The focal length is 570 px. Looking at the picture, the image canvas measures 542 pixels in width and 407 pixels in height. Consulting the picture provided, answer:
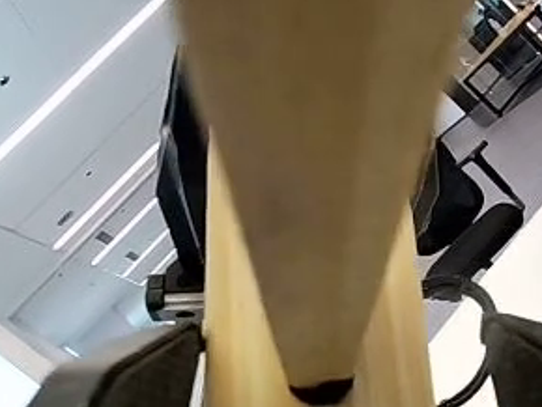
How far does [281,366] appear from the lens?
9.1 centimetres

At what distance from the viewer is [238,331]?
0.323 ft

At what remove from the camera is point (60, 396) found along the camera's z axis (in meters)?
0.074

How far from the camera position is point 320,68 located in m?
0.047

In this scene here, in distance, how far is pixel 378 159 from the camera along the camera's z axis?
2.13 inches

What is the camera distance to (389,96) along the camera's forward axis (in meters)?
0.049

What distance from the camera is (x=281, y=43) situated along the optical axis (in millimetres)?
46

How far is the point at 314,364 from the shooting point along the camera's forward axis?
0.271 ft

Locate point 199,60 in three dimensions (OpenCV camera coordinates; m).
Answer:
(-0.005, -0.011, 0.048)

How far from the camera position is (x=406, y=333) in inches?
3.56

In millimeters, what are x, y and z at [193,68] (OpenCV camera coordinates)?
(-6, -11, 49)

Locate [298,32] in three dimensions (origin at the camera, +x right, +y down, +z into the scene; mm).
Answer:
(2, -13, 45)
